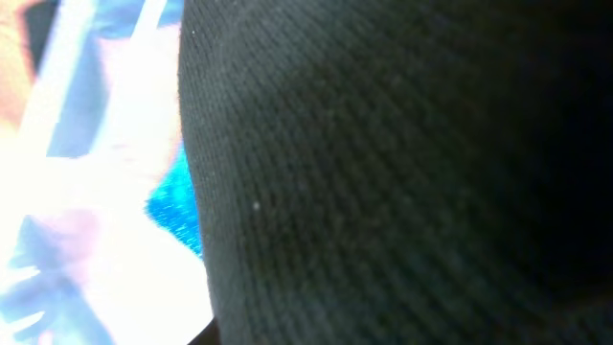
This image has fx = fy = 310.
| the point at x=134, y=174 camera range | 35 centimeters. |
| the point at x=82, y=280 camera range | 39 centimeters. |
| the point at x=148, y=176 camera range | 34 centimeters. |
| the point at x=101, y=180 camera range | 38 centimeters. |
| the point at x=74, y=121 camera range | 38 centimeters. |
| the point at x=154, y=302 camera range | 34 centimeters. |
